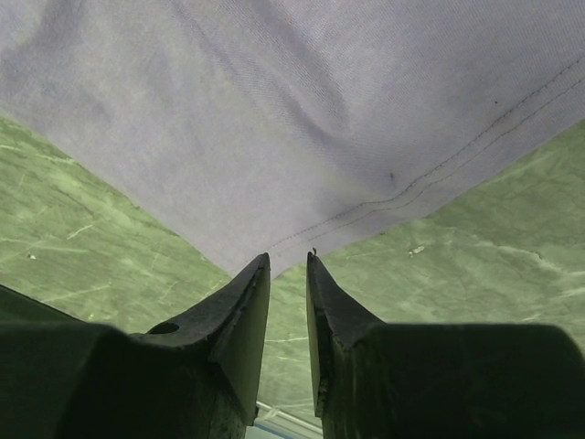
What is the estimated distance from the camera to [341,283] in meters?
0.218

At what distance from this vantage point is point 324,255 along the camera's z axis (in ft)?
0.663

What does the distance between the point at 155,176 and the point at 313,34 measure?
0.346 ft

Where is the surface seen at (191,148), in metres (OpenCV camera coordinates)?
(-0.050, -0.032, 0.164)

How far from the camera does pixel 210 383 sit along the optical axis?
66 millimetres

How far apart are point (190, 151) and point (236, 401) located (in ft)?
0.372

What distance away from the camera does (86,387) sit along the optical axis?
0.034 m

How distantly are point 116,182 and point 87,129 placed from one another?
0.104ft

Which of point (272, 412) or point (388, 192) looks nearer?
point (388, 192)

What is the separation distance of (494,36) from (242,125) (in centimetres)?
9.6

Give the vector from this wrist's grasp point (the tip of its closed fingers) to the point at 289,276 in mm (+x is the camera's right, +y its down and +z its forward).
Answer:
(-1, 18, 72)

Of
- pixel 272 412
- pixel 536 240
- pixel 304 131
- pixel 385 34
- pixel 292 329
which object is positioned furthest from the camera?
pixel 272 412

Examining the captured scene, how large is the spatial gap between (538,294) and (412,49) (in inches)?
6.14

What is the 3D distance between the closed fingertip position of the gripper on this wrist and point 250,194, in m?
0.046

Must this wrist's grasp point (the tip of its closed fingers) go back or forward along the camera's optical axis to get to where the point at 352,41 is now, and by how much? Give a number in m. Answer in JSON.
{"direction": "back", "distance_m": 0.028}

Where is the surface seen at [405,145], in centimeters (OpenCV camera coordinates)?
(4.3, -2.9, 14.5)

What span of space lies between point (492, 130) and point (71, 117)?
0.588ft

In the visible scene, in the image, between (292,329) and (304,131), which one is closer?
(304,131)

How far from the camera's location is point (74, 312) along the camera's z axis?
311 millimetres

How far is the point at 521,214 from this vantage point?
160 millimetres

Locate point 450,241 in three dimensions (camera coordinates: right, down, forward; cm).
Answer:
(7.5, 1.2, 17.9)

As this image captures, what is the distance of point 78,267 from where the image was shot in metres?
0.256

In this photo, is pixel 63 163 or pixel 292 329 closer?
pixel 63 163

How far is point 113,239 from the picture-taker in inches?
8.80

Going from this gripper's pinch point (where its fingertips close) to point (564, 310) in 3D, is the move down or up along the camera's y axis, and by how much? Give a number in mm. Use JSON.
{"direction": "down", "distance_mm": 34}

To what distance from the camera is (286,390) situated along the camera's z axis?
0.357 metres

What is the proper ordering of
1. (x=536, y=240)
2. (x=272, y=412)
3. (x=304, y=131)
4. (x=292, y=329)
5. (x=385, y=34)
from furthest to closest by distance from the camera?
(x=272, y=412) → (x=292, y=329) → (x=536, y=240) → (x=304, y=131) → (x=385, y=34)
